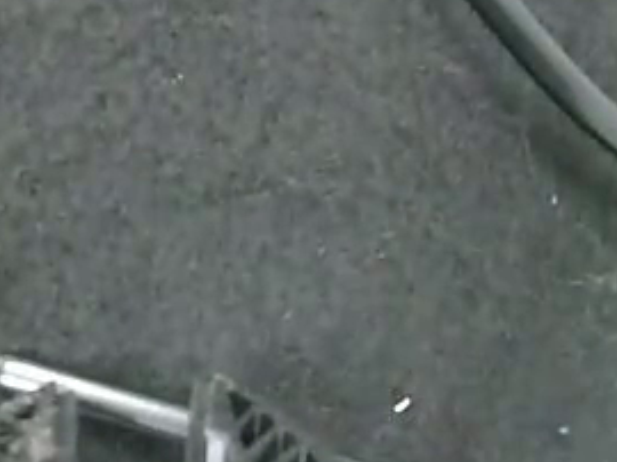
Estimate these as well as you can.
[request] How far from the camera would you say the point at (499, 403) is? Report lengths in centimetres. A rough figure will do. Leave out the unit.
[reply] 15
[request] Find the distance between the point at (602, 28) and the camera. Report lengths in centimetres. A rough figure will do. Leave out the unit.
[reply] 16
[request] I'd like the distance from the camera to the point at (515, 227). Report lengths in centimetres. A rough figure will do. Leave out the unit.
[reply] 16
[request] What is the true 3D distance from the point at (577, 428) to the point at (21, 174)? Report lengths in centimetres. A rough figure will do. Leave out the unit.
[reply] 9
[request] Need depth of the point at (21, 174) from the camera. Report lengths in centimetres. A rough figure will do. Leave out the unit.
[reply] 13
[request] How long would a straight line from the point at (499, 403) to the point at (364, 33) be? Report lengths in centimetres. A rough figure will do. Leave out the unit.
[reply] 6
